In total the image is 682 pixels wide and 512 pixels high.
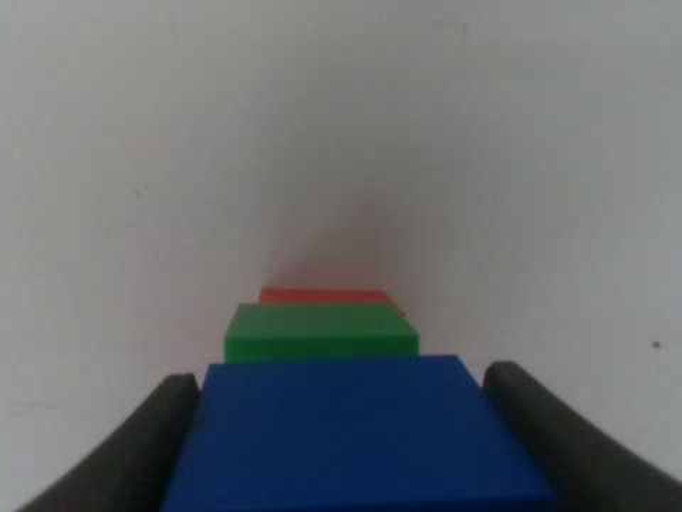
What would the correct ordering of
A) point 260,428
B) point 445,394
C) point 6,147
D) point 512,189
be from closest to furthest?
point 260,428 → point 445,394 → point 6,147 → point 512,189

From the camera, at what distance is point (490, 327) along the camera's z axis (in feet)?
0.87

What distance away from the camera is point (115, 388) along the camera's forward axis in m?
0.25

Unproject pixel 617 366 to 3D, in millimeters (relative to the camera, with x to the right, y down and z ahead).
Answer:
(117, 47, 276)

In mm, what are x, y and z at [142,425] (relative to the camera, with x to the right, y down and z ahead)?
(-30, 25, 96)

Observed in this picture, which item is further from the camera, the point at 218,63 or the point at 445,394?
the point at 218,63

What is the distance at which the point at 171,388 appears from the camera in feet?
0.36

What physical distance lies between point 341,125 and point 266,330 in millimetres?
92

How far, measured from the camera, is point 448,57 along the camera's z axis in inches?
9.96

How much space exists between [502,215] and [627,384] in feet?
0.30

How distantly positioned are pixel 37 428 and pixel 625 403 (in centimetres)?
24.0

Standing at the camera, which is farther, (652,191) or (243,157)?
(652,191)

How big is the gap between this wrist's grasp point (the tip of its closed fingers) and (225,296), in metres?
0.14

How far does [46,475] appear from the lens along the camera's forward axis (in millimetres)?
247

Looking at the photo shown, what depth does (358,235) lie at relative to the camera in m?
0.25

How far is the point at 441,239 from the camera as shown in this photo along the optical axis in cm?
26.0

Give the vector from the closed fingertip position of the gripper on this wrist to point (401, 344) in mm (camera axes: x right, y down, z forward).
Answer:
(19, 0, 103)

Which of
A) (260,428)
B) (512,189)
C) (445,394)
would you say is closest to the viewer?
(260,428)

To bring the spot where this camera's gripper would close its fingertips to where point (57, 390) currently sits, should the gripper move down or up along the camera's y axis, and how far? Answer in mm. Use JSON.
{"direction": "down", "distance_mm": 20}

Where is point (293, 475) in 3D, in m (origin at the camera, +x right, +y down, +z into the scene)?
(-0.007, 0.034, 0.100)

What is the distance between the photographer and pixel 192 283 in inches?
9.65

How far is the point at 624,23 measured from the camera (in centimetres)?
26.3

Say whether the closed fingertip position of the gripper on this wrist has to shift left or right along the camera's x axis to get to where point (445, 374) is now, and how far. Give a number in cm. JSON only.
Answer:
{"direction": "right", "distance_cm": 2.2}

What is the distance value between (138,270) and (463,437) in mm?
162

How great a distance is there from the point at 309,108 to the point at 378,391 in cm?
13.9

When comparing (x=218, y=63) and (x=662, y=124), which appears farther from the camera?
(x=662, y=124)

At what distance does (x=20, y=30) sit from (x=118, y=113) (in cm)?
4.4
